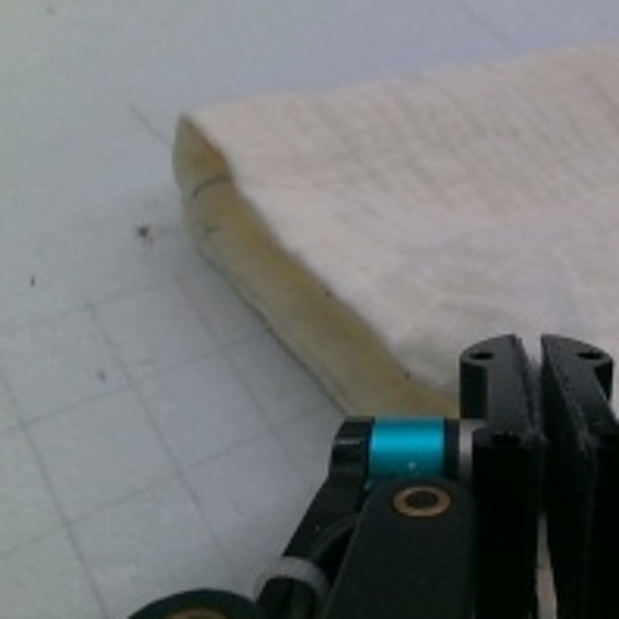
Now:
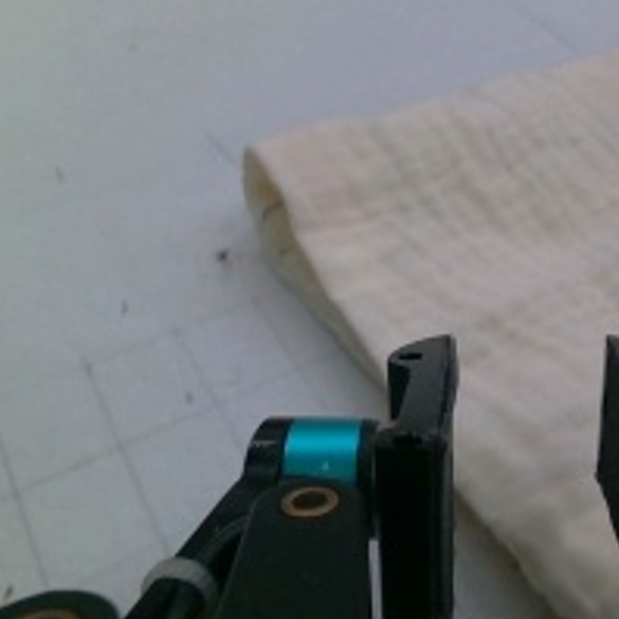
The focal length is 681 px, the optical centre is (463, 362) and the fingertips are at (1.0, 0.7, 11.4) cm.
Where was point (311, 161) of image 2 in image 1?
[254, 129]
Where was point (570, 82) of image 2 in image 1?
[511, 75]
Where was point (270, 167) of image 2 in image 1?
[211, 132]
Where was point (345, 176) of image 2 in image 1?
[290, 146]
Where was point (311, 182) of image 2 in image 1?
[256, 148]
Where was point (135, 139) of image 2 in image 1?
[50, 106]
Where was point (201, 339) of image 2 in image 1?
[117, 315]
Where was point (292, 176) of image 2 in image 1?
[236, 141]
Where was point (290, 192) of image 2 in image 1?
[234, 157]
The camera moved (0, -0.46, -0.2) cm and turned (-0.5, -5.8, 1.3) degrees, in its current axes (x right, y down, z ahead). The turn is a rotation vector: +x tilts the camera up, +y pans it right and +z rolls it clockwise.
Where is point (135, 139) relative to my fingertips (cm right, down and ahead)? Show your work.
In image 1: (50, 106)
Lens distortion: small
With the camera's turn undone = (50, 106) rotated by (0.5, 5.8, -1.3) degrees = (133, 121)
Shift in y = 121 - 139 = -18 px
Pixels from centre = 121 - 362 = -241 px
Depth = (focal length * move down - pixels from centre * move ahead) / shift = (681 * (-0.46) - (-241) * (-0.2)) / (-18) = (-313.26 - 48.2) / (-18) = -361.46 / (-18) = 20.1 cm
Right of the camera = (x - centre x) * depth / focal length = (135 - 463) * 20.1 / 681 = -9.7 cm
Down from the camera = (y - centre y) * depth / focal length = (139 - 362) * 20.1 / 681 = -6.6 cm
Offset = (right, down, depth) - fingertips = (-9.7, -6.6, 20.1) - (1.0, 0.7, 11.4) = (-10.7, -7.3, 8.7) cm
If I closed now, would that point be between the fingertips? no
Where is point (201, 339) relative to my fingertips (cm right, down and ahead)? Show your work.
In image 1: (117, 315)
Lens distortion: small
With the camera's turn undone = (117, 315) rotated by (0.5, 5.8, -1.3) degrees = (199, 318)
Shift in y = 318 - 339 = -21 px
Pixels from centre = 318 - 362 = -44 px
Depth = (focal length * move down - pixels from centre * move ahead) / shift = (681 * (-0.46) - (-44) * (-0.2)) / (-21) = (-313.26 - 8.8) / (-21) = -322.06 / (-21) = 15.3 cm
Right of the camera = (x - centre x) * depth / focal length = (201 - 463) * 15.3 / 681 = -5.9 cm
Down from the camera = (y - centre y) * depth / focal length = (339 - 362) * 15.3 / 681 = -0.5 cm
Offset = (right, down, depth) - fingertips = (-5.9, -0.5, 15.3) - (1.0, 0.7, 11.4) = (-6.9, -1.2, 3.9) cm
If I closed now, would that point be between the fingertips? no
